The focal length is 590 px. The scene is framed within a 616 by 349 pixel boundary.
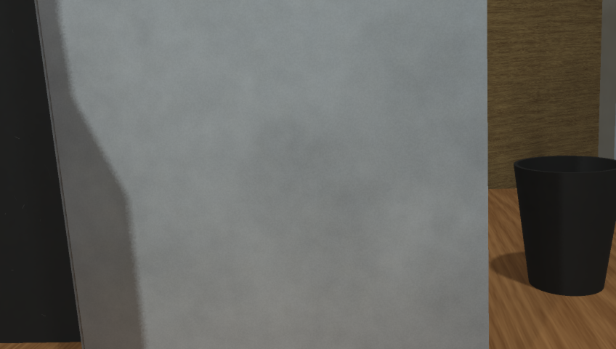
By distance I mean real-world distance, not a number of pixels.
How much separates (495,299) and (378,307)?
0.658 feet

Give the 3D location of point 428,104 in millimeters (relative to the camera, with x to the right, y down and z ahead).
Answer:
(62, -36, 302)

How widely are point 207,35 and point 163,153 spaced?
0.228 feet

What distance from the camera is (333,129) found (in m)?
0.311

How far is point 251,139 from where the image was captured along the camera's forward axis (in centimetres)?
31.8

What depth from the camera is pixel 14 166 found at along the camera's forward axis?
434mm

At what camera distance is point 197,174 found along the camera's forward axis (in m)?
0.326

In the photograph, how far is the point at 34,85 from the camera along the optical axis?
42.1 centimetres

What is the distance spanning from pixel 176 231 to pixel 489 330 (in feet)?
0.806

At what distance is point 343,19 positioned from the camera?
0.300 metres

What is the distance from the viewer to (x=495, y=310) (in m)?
0.467

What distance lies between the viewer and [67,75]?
12.83 inches

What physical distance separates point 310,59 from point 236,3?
49 mm

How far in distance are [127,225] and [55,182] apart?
0.128m

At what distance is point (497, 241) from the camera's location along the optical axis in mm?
643

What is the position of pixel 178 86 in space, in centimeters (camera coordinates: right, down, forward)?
(-7.1, -4.8, 31.8)

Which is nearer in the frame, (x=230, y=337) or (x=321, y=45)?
(x=321, y=45)

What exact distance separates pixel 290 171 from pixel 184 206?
0.214 ft

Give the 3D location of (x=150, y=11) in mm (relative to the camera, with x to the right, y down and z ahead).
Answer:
(-84, -87, 313)
